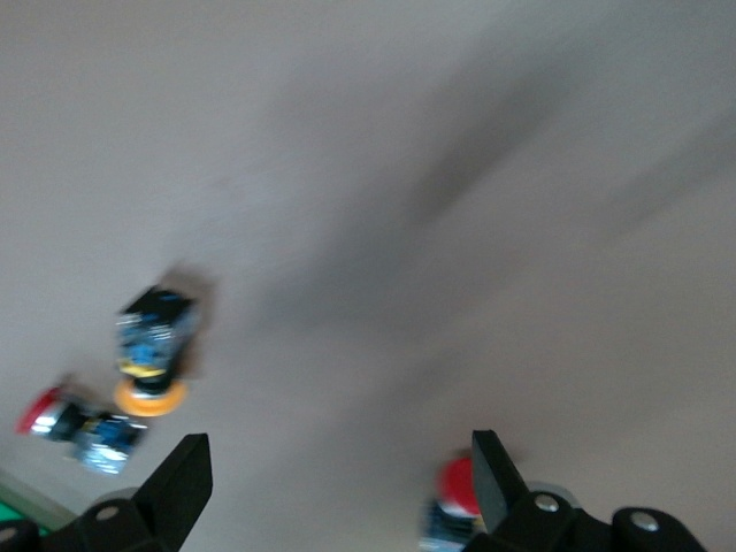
Q: Camera distance of pixel (266, 58) in cm?
A: 19.9
Q: i need the depth for pixel (24, 135)
Report lengths in cm.
A: 23.9
Q: Would pixel (635, 390) be farther from the viewpoint than pixel (106, 369)?
A: No
Q: Tell me the distance from the camera to pixel (719, 308). Report lengths in cm.
A: 22.1
